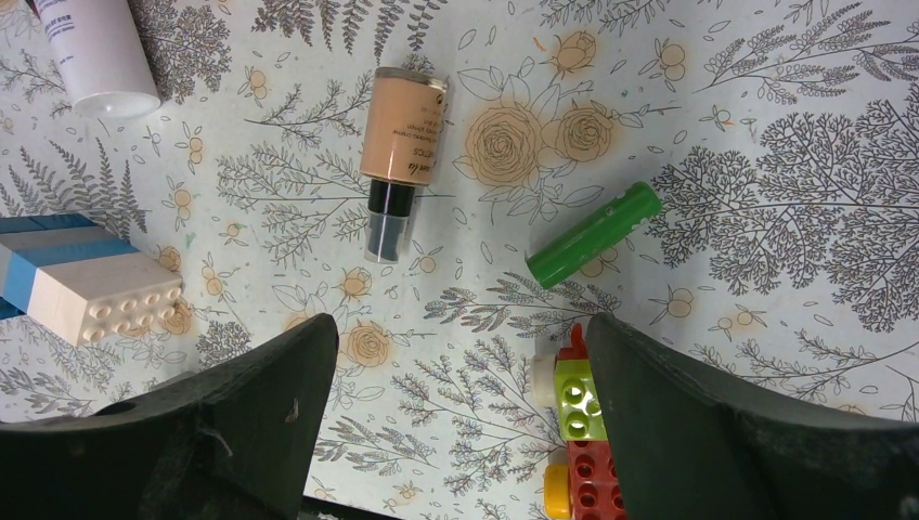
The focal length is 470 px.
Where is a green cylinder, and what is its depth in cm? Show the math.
Position in the image: (610, 222)
Opposite edges: (534, 275), (655, 193)
Apparent span = √((655 - 534)² + (275 - 193)²) = 146 px
Physical span ≈ 6.8 cm
Distance = focal length × physical span / apparent span = 470 × 6.8 / 146 = 21.9 cm
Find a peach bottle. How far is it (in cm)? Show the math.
Position in the image: (406, 98)
Opposite edges: (382, 262), (412, 71)
Apparent span = √((412 - 382)² + (262 - 71)²) = 193 px
Physical span ≈ 9.5 cm
Distance = focal length × physical span / apparent span = 470 × 9.5 / 193 = 23.1 cm
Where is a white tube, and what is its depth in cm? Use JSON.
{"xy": [90, 29], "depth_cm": 25.7}
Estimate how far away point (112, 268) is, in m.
0.291
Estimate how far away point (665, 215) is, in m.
0.229
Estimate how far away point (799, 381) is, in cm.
22.6
